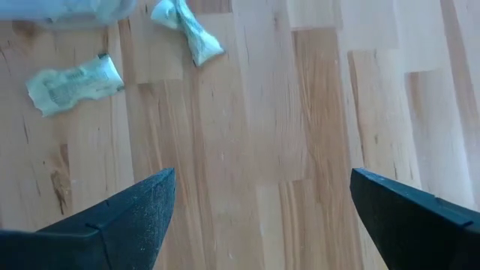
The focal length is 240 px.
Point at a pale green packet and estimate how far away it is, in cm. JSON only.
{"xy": [91, 81], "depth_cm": 17.1}
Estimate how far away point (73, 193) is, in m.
0.173
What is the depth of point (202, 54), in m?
0.178
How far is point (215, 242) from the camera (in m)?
0.179
